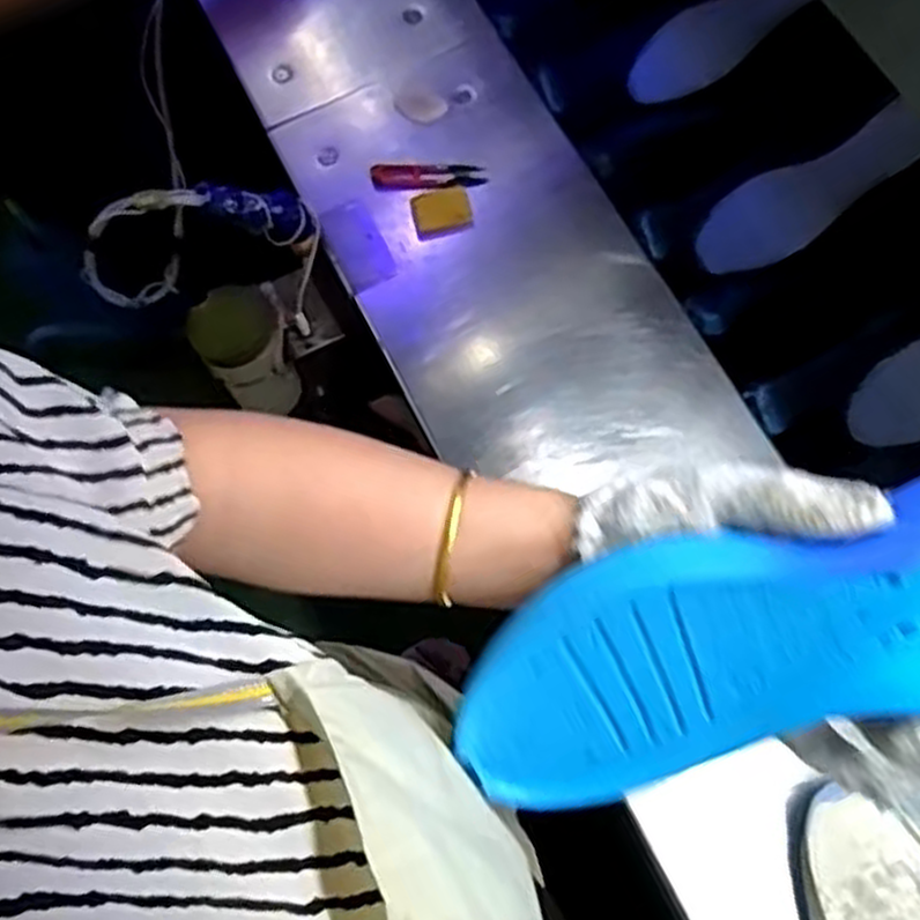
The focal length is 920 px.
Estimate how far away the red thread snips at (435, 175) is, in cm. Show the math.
Edges: (370, 177), (487, 177)
Physical span ≈ 10.4 cm
Span in pixels = 487 - 370 = 117 px
Distance from the camera = focal length * physical span / span in pixels = 920 * 10.4 / 117 = 81.8 cm
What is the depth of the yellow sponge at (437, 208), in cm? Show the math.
Edges: (412, 217), (471, 205)
Physical span ≈ 5.3 cm
Span in pixels = sqrt((471 - 412)^2 + (217 - 205)^2) = 60 px
Distance from the camera = focal length * physical span / span in pixels = 920 * 5.3 / 60 = 81.3 cm
